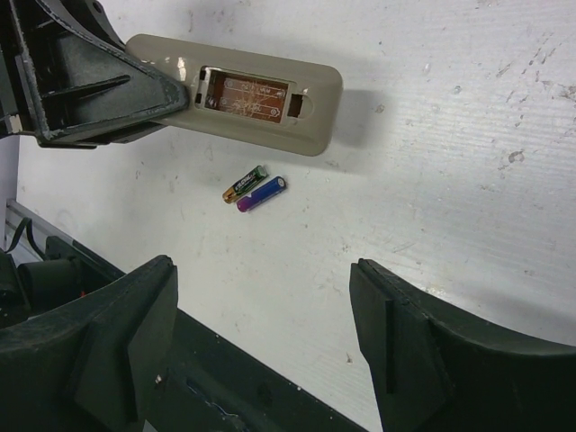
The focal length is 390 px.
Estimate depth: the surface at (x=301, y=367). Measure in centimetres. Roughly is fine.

27 cm

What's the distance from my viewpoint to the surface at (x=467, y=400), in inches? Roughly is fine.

3 in

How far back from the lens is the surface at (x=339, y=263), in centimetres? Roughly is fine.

25 cm

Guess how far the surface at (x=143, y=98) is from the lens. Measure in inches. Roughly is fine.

8 in

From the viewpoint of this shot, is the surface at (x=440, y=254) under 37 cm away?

Yes

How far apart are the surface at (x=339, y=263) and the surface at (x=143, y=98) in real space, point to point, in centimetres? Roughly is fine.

15 cm

